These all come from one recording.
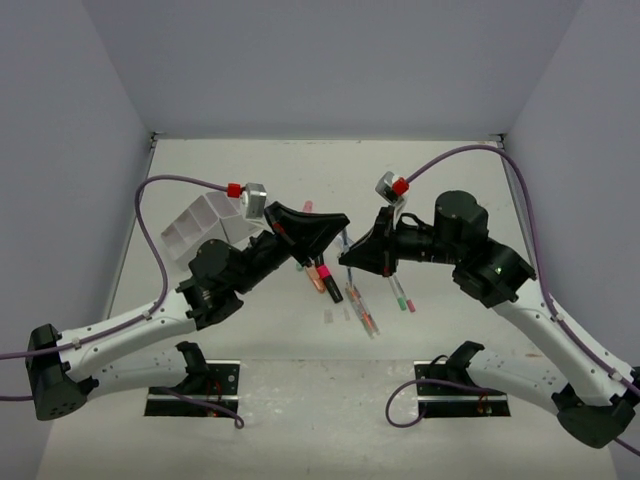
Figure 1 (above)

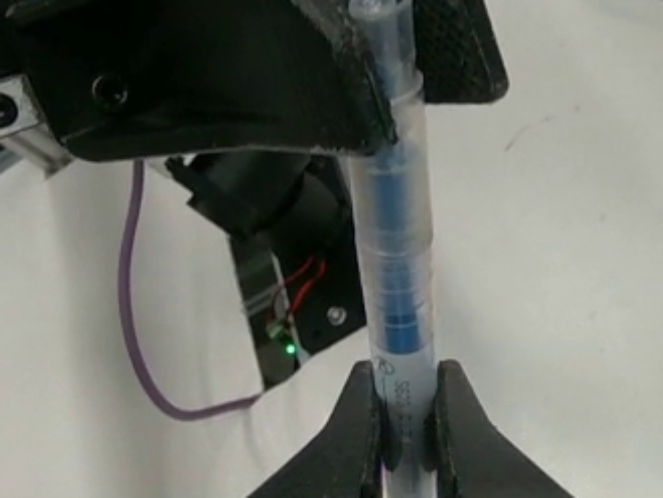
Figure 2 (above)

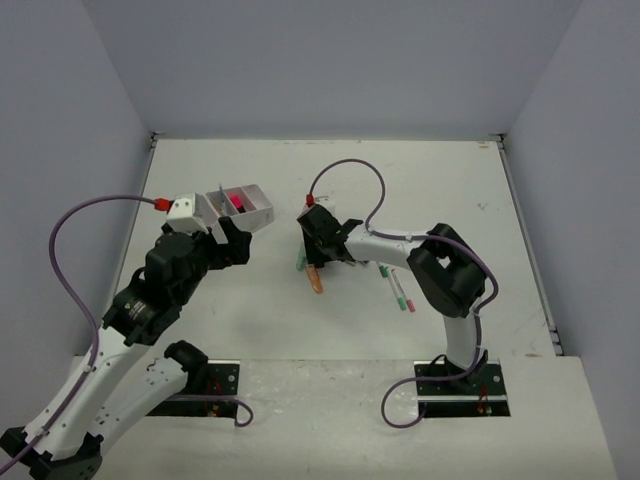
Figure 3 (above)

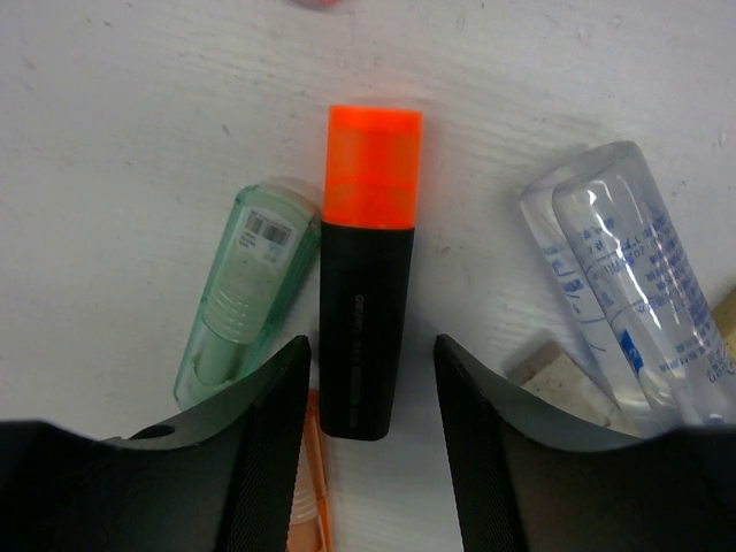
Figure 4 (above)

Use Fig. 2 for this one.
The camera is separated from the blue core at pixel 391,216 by 4.0 inches.
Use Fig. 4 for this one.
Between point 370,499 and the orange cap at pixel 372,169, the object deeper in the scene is point 370,499.
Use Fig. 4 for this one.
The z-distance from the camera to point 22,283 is 6.2 inches.
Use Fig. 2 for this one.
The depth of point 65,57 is 5.1 inches.
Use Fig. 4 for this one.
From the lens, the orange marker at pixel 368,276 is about 5.1 inches away.
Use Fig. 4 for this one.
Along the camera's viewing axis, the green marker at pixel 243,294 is 5.5 inches out.
